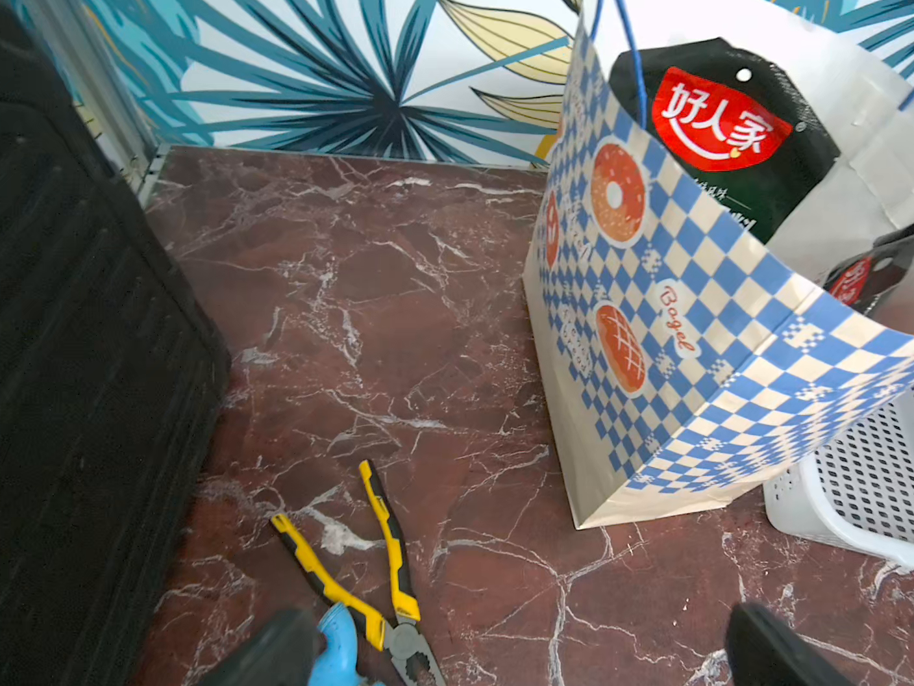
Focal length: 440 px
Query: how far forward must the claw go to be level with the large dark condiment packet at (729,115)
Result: 32.2 centimetres
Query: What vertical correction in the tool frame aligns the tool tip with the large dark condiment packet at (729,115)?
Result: 10.3 centimetres up
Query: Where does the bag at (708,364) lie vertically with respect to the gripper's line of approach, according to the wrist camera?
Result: 0.2 centimetres up
